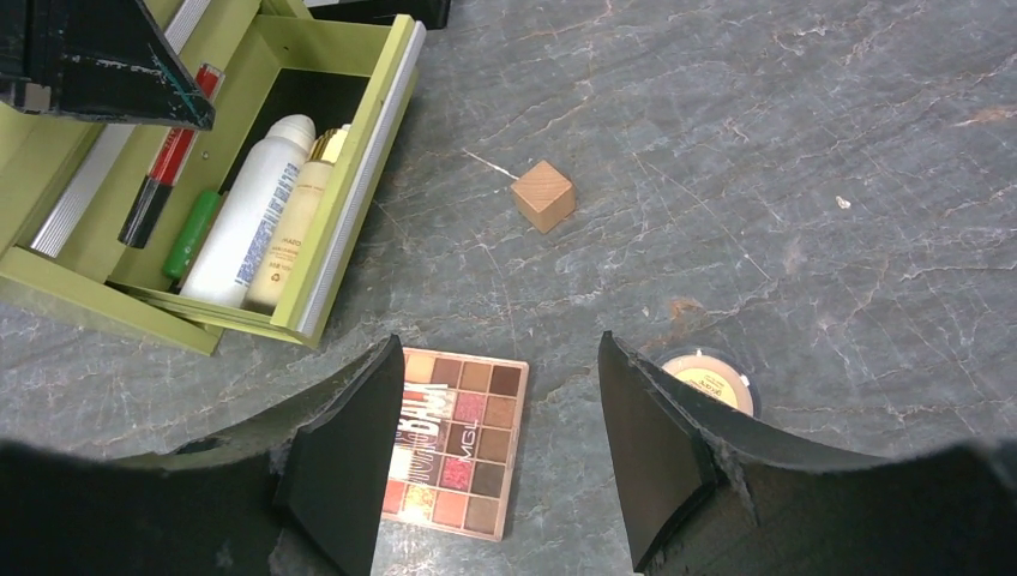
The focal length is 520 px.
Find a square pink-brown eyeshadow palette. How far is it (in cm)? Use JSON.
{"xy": [464, 393], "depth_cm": 31.7}
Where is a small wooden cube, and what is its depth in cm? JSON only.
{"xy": [541, 191], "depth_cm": 33.7}
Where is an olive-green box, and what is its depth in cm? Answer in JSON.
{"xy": [96, 287], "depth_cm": 28.6}
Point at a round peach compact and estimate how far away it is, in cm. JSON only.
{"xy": [700, 366], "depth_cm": 27.9}
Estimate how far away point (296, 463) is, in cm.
7.2
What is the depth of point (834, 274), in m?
0.310
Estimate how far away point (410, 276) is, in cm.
36.5
